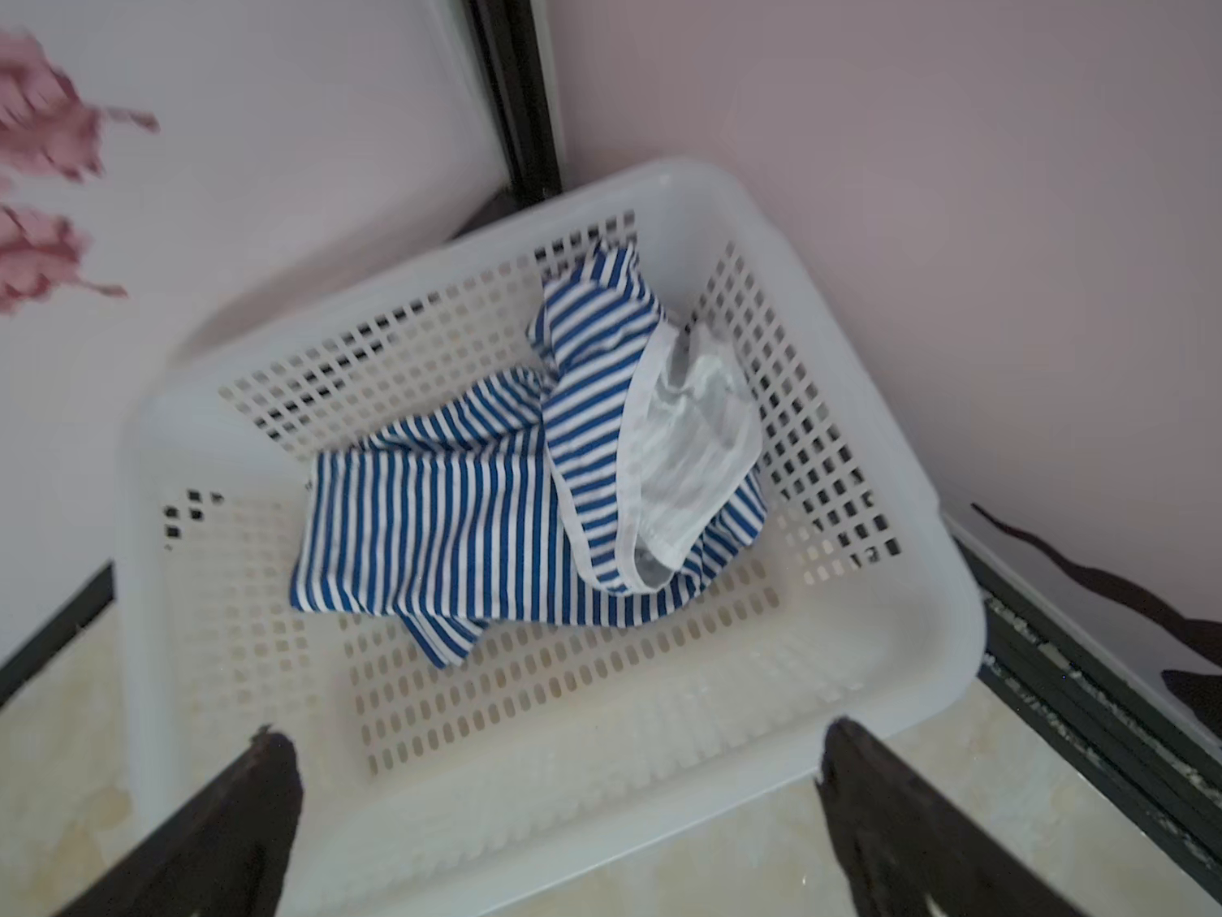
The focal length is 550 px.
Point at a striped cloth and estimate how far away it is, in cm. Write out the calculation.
Location: (454, 513)
Opposite edges: (447, 405), (609, 625)
Size in pixels = √((609 - 447)² + (625 - 405)²) = 273 px
Real size ≈ 16.4 cm
Distance from the camera = focal length · real size / size in pixels = 550 · 16.4 / 273 = 33.0 cm
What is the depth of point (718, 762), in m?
0.201
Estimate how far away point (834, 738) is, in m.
0.093
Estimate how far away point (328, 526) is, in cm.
33.6
